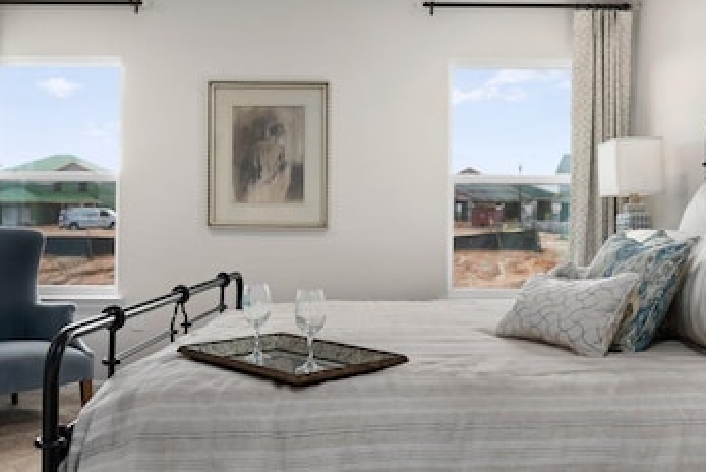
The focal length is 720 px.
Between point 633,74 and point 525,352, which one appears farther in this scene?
point 633,74

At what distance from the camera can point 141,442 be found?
1447 mm

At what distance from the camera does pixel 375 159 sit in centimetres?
453

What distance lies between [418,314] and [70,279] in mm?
3026

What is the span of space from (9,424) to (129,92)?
2055 millimetres

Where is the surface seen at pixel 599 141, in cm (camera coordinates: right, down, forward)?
(150, -57, 428)

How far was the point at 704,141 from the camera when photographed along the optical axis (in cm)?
340

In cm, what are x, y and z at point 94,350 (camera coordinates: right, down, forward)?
(-167, 75, 478)

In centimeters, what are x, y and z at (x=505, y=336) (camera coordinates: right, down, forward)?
(45, 29, 207)

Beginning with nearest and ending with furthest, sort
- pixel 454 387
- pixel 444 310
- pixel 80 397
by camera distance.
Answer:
pixel 454 387 < pixel 444 310 < pixel 80 397

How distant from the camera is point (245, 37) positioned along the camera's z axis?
179 inches

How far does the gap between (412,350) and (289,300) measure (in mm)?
2739

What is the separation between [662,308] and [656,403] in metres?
0.47

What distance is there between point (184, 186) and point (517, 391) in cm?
346

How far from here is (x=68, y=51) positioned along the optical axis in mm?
4620

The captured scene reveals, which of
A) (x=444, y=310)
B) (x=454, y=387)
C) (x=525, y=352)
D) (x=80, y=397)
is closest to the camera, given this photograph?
(x=454, y=387)

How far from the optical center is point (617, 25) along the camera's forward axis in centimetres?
426

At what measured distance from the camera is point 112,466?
4.70 feet

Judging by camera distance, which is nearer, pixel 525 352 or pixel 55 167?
pixel 525 352

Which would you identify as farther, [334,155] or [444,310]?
[334,155]

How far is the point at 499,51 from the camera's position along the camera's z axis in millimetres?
4459

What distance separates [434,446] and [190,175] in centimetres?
347

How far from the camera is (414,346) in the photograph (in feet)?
6.46
